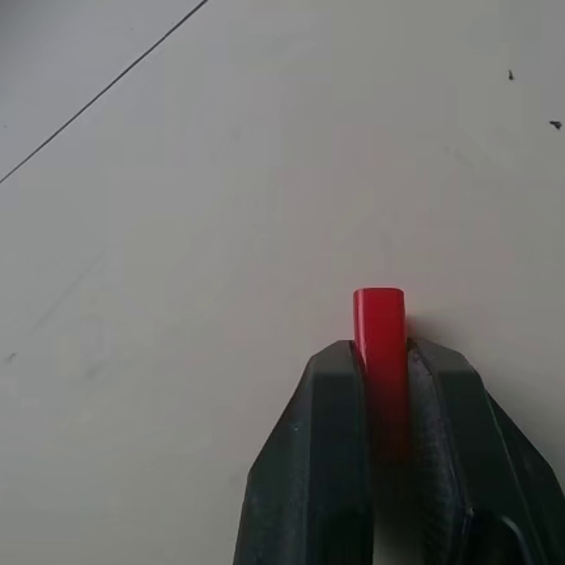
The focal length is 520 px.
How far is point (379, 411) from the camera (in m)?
0.090
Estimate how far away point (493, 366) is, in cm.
10.3
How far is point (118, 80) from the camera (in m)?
0.151
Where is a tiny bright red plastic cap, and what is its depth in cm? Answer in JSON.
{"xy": [377, 306], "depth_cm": 9.6}
